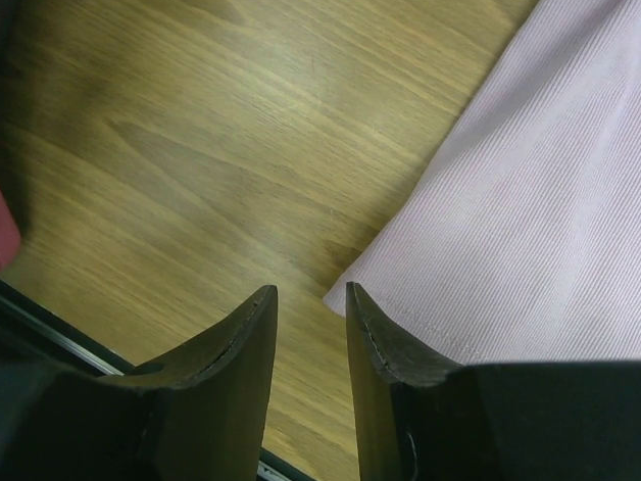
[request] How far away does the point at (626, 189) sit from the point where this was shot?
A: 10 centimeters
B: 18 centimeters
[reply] B
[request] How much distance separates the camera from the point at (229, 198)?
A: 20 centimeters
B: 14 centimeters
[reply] A
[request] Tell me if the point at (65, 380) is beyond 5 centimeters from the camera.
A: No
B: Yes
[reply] A
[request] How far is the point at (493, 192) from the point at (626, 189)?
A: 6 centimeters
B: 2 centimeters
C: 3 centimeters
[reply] A
